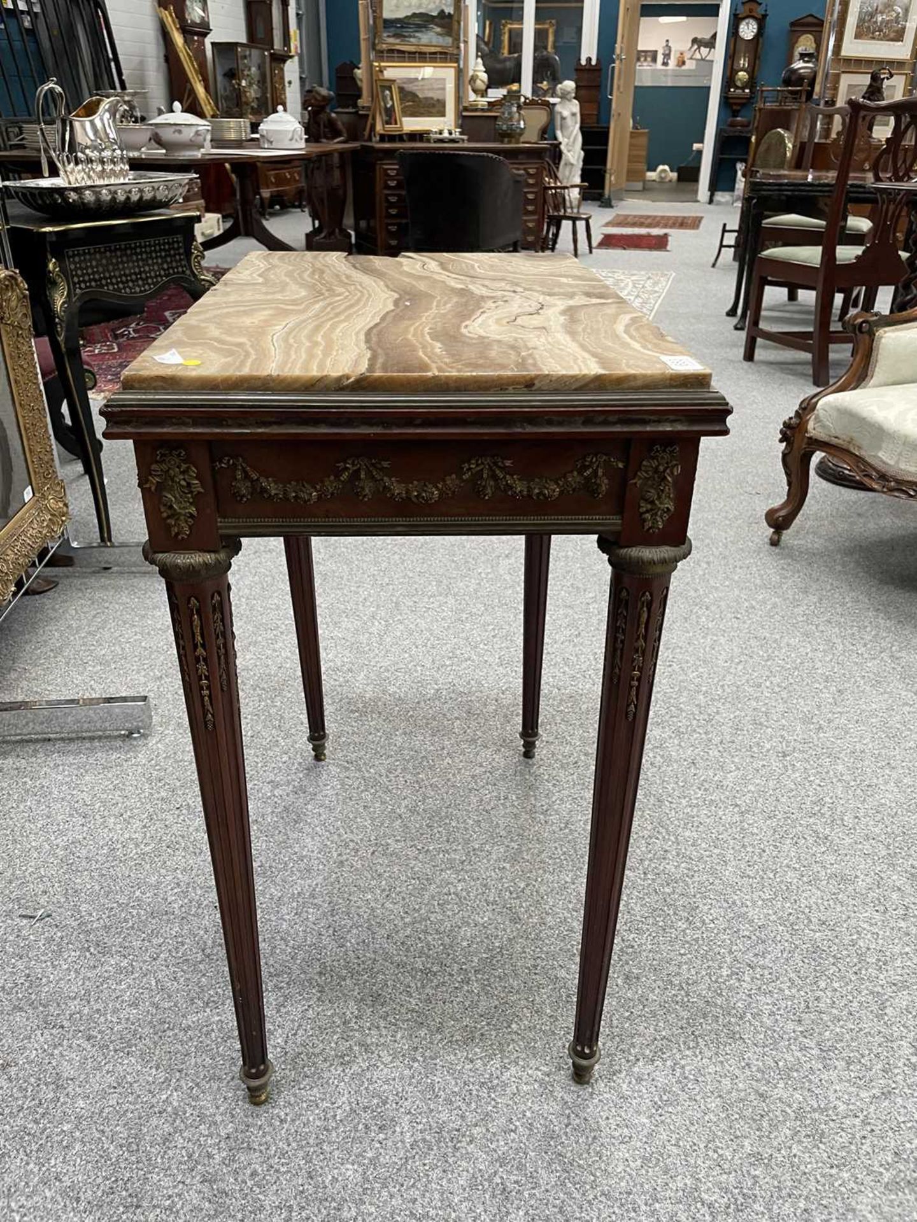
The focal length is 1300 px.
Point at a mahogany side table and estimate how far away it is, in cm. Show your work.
Pixel: (414, 459)
Opposite edges: (262, 1101), (427, 258)
Span in the image = sqrt((427 - 262)^2 + (1101 - 258)^2) = 859 px
Physical span: about 91.3 cm
Depth = focal length * physical span / span in the image = 1300 * 91.3 / 859 = 138.2 cm
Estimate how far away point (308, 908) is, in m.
1.686
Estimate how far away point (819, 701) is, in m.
1.969
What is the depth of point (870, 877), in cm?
172.0
